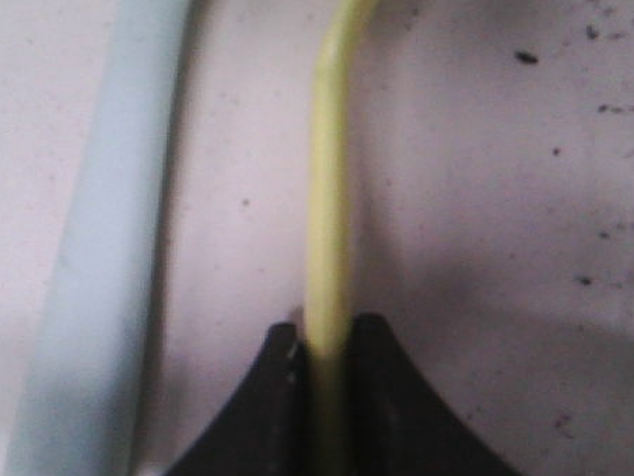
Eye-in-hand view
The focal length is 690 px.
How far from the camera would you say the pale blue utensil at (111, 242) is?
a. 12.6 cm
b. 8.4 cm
a
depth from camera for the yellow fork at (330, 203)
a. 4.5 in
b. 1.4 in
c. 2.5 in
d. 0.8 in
a
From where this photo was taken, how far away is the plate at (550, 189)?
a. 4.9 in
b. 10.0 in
a
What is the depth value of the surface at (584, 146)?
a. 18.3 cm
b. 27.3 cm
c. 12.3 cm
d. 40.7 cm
c
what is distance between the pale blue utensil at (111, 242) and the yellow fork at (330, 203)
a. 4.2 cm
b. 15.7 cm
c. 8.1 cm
a
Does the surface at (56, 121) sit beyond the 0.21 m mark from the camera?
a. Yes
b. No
b
